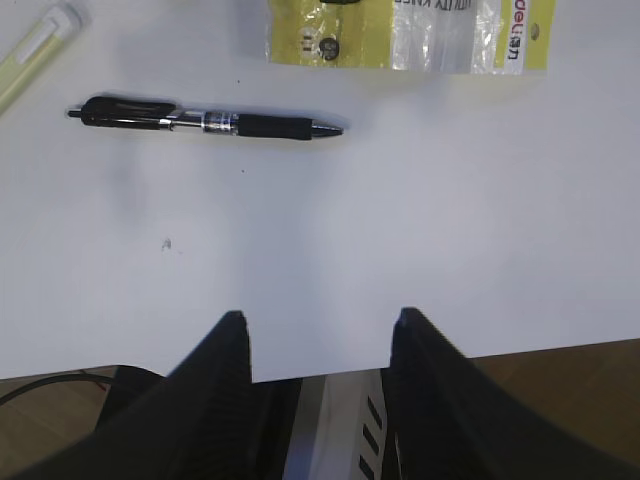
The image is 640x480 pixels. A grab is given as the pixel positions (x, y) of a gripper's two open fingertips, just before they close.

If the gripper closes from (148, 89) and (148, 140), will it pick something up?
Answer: Yes

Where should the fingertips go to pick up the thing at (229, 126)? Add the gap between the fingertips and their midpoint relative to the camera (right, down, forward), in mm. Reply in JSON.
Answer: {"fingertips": [[228, 84], [251, 160]], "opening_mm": 41, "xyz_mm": [-43, -52, 260]}

